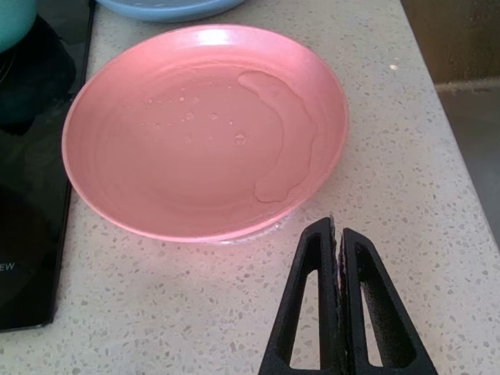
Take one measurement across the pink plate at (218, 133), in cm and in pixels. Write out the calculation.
Physical span ~ 19.0 cm
Endpoints: (63, 133), (347, 133)
Apparent span = 347 - 63 = 284 px
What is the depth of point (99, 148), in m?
0.316
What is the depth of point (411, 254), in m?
0.306
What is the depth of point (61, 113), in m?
0.366
